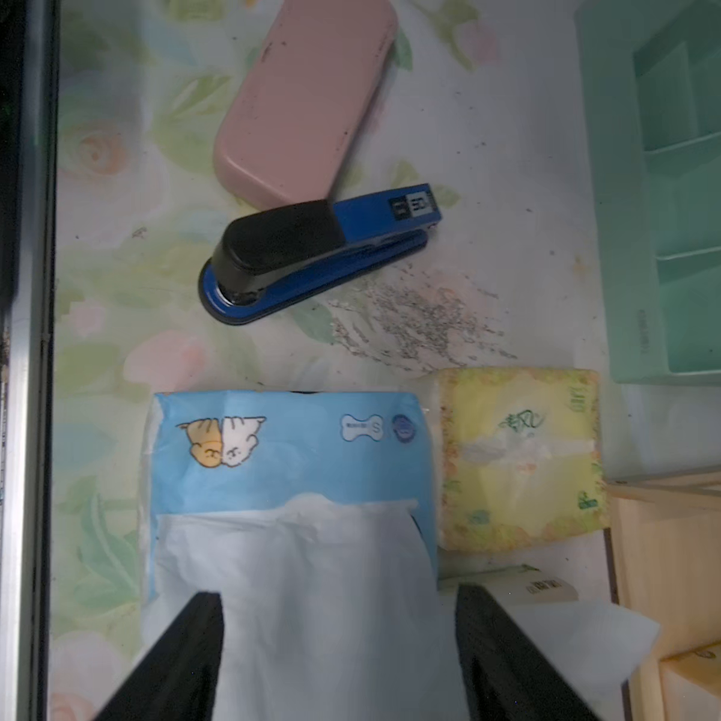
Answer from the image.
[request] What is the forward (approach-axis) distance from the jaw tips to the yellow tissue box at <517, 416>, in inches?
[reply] Roughly 5.7 in.
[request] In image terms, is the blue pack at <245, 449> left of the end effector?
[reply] Yes
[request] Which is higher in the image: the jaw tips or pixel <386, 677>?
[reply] In the image, the jaw tips appear higher than pixel <386, 677>.
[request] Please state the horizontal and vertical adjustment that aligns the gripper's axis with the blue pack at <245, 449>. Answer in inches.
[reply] The sideways and vertical offset from the gripper's axis to the blue pack at <245, 449> is 1.6 in to the left and 1.0 in down.
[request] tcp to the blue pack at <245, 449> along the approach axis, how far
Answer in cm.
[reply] Approx. 8.9 cm.
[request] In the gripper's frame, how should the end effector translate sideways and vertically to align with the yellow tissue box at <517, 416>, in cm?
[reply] Move the gripper 11.1 cm to the right and 4.3 cm down.
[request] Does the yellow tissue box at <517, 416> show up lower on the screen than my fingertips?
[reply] No.
